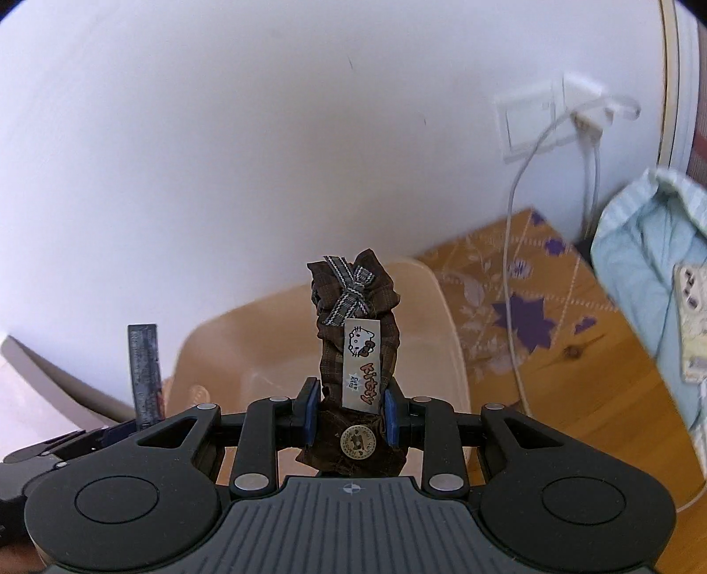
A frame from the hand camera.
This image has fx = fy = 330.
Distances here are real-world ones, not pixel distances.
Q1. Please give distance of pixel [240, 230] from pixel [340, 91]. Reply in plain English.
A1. A string stretched from pixel [240, 230] to pixel [340, 91] would measure 180 mm.

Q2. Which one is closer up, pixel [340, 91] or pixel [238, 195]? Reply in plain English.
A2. Of pixel [238, 195] and pixel [340, 91], the one nearer the lens is pixel [340, 91].

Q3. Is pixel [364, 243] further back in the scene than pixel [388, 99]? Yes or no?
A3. yes

